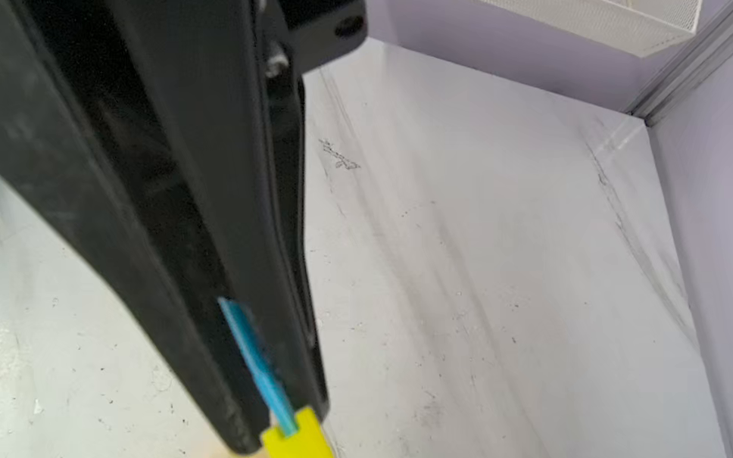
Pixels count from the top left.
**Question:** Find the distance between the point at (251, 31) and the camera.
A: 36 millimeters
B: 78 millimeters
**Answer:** B

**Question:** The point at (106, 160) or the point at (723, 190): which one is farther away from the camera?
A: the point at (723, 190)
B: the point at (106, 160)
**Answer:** A

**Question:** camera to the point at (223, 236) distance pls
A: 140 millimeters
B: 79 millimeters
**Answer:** B

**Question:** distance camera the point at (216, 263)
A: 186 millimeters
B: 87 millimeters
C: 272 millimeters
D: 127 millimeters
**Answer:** B

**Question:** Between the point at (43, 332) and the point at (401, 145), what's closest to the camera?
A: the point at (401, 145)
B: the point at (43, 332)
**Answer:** B

